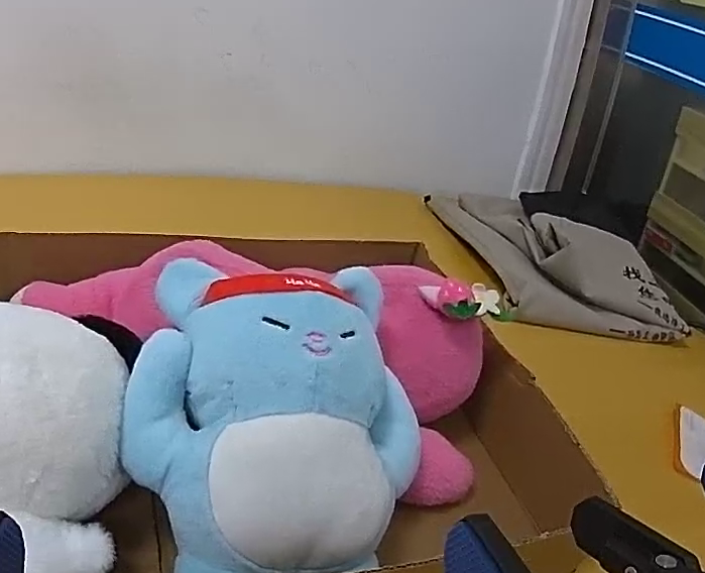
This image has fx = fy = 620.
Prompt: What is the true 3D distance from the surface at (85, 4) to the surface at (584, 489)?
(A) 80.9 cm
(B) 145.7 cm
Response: A

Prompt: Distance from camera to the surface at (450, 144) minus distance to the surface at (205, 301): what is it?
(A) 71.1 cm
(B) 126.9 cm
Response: A

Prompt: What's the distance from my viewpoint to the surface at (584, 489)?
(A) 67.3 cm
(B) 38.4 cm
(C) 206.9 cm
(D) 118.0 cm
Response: B

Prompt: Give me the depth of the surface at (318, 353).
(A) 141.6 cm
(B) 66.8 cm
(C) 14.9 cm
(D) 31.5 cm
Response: D

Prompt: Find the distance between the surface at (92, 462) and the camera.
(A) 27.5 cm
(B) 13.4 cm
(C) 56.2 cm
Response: A

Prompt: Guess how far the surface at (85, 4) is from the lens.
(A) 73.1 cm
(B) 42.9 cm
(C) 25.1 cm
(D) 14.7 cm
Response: A

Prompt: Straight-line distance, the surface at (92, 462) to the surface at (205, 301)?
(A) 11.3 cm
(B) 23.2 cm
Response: A

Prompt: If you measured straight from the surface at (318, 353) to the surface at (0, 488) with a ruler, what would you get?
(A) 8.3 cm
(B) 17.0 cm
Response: B

